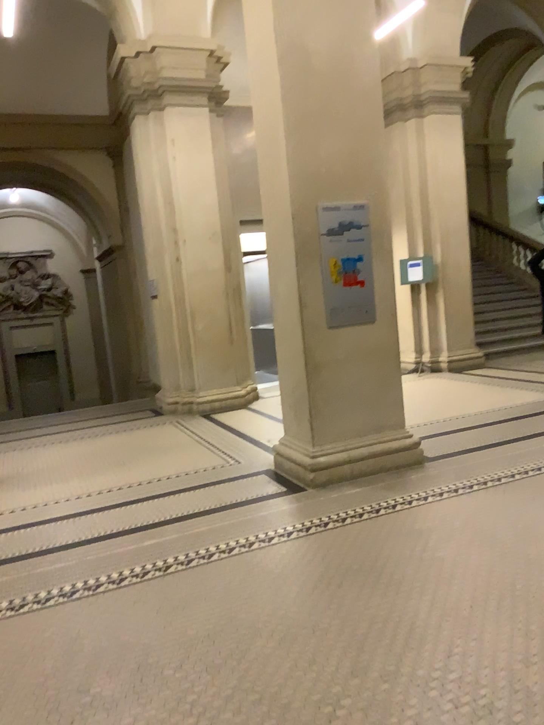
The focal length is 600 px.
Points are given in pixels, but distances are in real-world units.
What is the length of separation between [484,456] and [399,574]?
6.72 ft

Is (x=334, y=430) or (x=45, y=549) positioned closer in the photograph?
(x=45, y=549)

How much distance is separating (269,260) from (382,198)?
3.28ft

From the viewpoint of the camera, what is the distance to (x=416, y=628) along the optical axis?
8.21 feet

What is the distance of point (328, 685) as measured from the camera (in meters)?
2.21

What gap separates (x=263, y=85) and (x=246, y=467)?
292 centimetres

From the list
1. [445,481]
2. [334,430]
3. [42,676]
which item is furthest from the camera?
[334,430]

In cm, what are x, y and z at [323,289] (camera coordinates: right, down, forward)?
(39, -49, 446)

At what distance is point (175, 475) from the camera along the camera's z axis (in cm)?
491

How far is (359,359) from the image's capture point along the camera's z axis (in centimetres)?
462

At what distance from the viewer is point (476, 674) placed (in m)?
2.19

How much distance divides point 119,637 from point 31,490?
8.48 feet

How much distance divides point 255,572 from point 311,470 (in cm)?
143

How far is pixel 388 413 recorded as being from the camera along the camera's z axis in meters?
4.75

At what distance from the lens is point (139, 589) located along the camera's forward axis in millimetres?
3104

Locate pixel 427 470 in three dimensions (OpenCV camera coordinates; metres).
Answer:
(1.20, 0.88, 4.58)

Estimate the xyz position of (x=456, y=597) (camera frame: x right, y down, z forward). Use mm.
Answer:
(837, 1098, 2715)

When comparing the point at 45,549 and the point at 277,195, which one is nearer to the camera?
the point at 45,549

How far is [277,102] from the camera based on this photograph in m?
4.28

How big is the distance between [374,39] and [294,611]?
3980 millimetres

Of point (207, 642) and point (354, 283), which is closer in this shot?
point (207, 642)

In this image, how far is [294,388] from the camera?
4.57 metres

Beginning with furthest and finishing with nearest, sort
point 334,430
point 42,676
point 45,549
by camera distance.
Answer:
point 334,430 > point 45,549 > point 42,676
